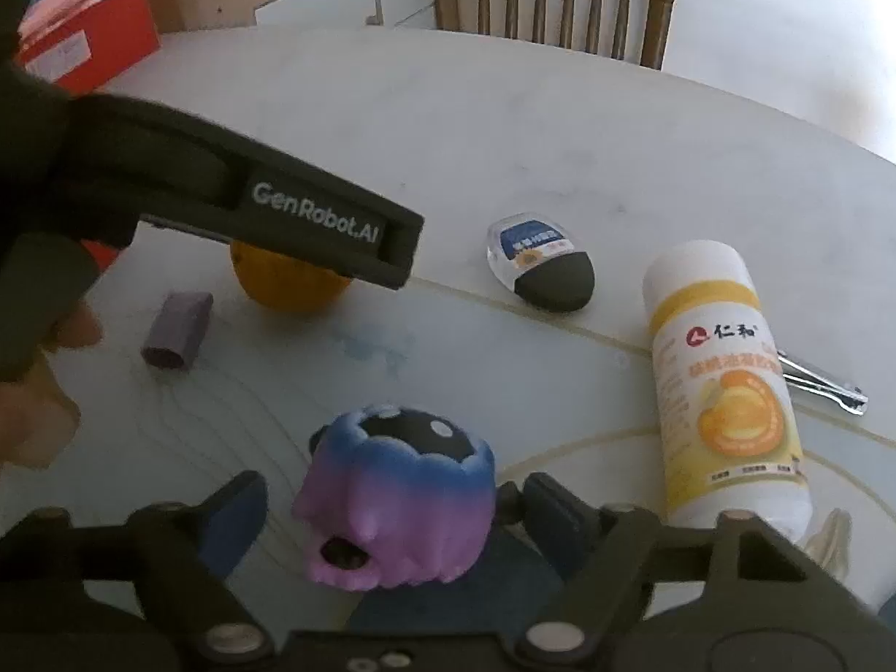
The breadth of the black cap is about 0.9 inches.
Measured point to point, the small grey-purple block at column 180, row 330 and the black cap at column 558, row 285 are 6.1 inches apart.
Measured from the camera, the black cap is 8.2 inches away.
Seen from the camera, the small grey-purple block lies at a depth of 8.4 inches.
